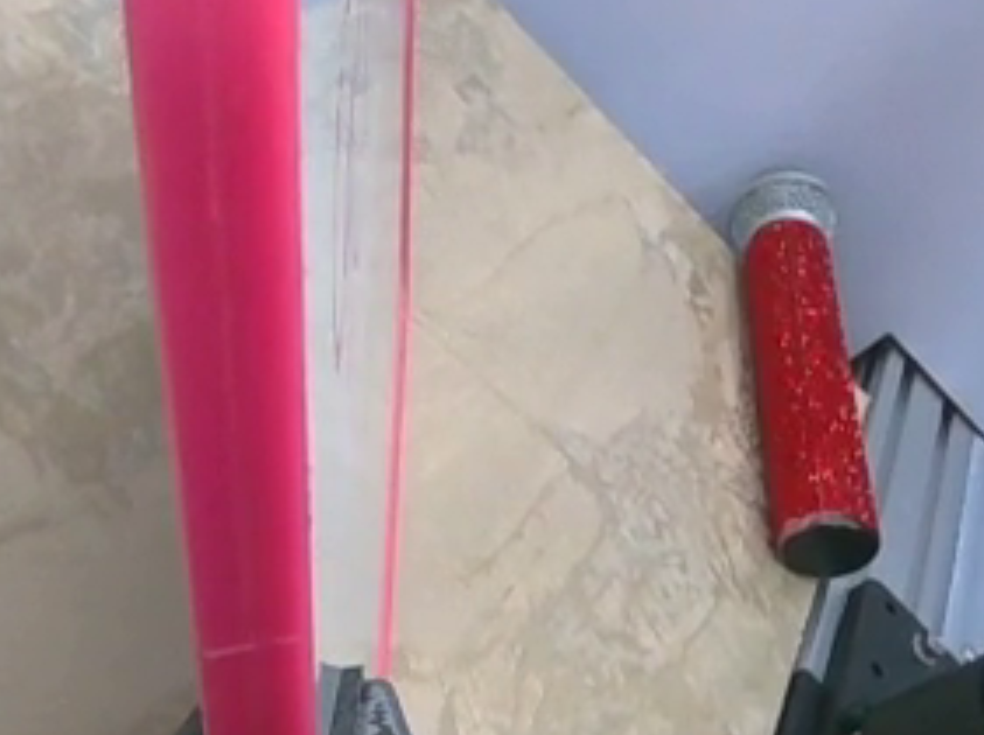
**Is the claim 'the red glittery tube is not on the right side of the photo' correct?**
no

**Say someone nudges the red glittery tube straight away from the middle of the picture. Would it slide right or left?**
right

